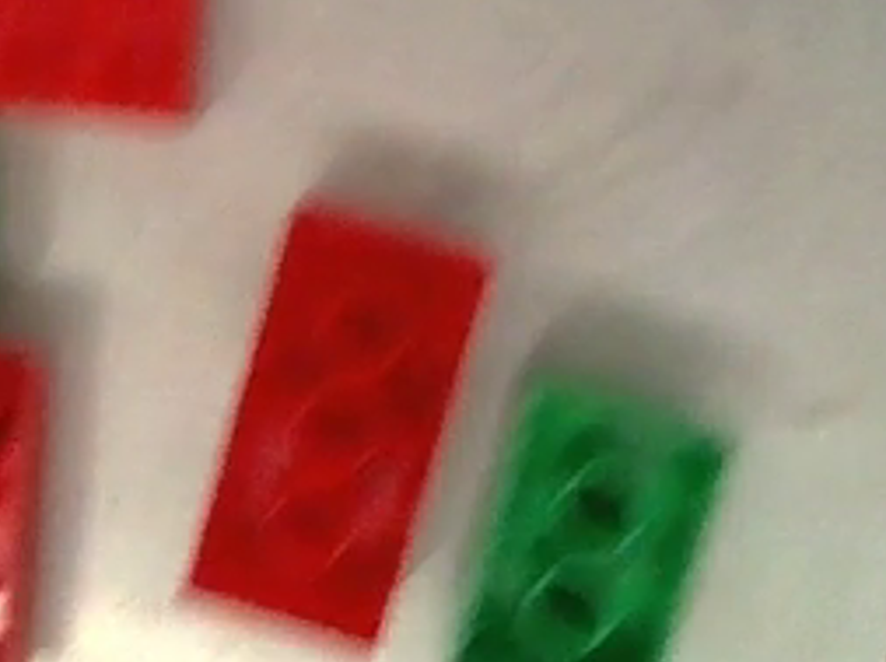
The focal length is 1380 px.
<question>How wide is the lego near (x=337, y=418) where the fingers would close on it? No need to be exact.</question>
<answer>Approx. 0.03 m</answer>
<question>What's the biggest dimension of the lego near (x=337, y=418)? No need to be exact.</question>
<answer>Approx. 0.06 m</answer>
